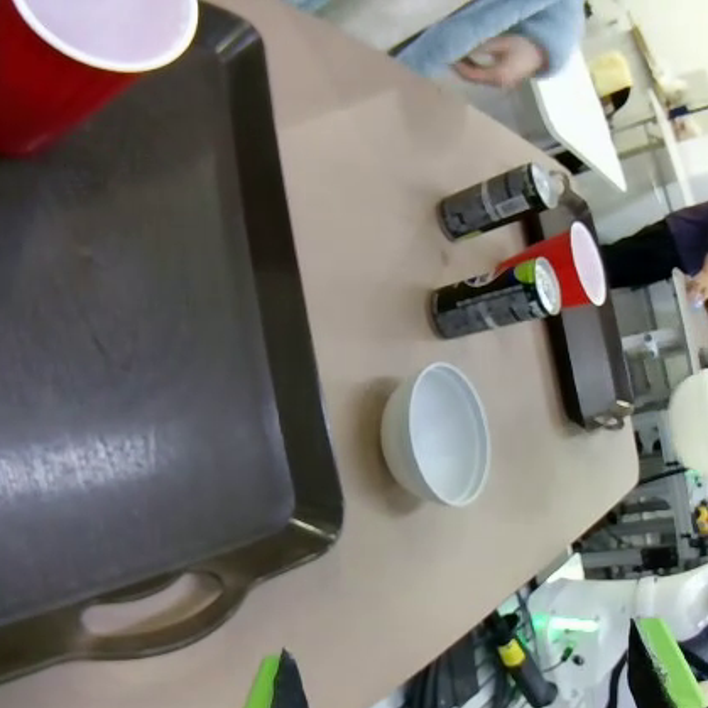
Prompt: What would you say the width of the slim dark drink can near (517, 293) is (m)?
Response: 0.047 metres.

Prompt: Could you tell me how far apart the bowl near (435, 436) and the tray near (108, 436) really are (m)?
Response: 0.289 metres.

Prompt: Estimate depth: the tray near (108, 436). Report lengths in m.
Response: 0.279 metres.

